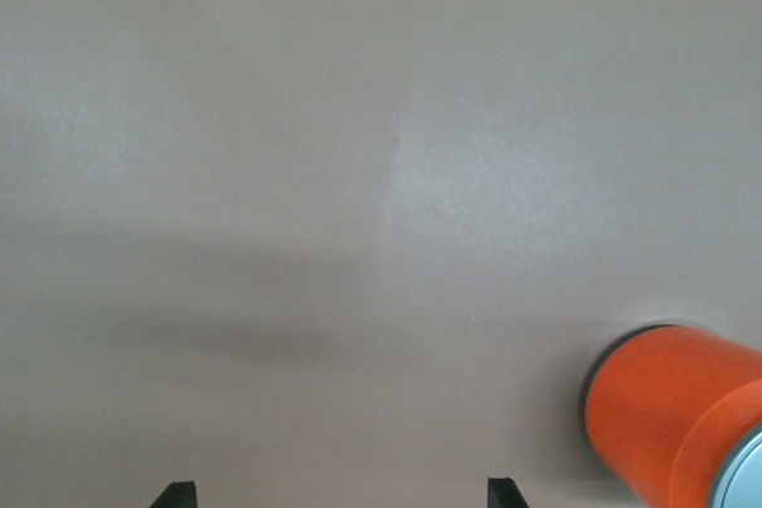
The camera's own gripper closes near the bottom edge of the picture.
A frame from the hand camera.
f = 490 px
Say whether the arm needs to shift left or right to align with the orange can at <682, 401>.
Right for the orange can at <682, 401>.
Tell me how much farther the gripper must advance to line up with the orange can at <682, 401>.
I'd say 0.227 metres.
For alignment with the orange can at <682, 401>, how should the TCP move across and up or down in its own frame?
You'd move 0.262 metres to the right and 0.044 metres down.
